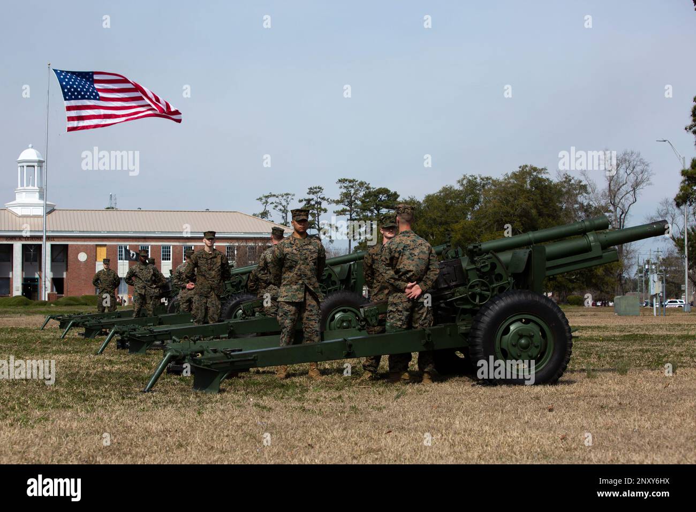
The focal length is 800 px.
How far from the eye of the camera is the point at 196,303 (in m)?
12.3

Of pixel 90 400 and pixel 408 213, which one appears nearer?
pixel 90 400

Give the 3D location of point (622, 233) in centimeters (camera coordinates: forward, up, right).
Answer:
(903, 25, 308)

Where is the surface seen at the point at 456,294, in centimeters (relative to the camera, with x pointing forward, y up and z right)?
(802, -39, 109)

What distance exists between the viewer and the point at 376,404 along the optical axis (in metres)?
6.74

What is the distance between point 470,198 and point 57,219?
3875 centimetres

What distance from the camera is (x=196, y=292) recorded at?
12367mm

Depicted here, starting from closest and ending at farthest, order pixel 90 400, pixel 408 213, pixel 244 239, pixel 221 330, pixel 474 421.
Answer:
pixel 474 421 < pixel 90 400 < pixel 408 213 < pixel 221 330 < pixel 244 239

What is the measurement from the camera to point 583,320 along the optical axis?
85.4 ft

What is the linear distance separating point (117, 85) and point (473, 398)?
11520 mm

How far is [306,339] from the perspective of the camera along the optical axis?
28.0 ft

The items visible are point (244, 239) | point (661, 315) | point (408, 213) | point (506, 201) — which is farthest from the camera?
point (244, 239)

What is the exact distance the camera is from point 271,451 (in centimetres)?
489

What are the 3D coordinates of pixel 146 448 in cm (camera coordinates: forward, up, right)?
(497, -119, -124)

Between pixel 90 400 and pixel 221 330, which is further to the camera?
pixel 221 330

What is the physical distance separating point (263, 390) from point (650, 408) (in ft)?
11.3

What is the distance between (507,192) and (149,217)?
128 feet

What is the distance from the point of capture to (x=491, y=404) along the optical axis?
649cm

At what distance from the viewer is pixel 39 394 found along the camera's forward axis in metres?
7.33

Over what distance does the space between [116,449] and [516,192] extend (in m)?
42.5

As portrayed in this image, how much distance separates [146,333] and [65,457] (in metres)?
6.18

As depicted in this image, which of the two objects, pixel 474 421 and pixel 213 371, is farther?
pixel 213 371

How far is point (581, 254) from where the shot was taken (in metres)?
8.84
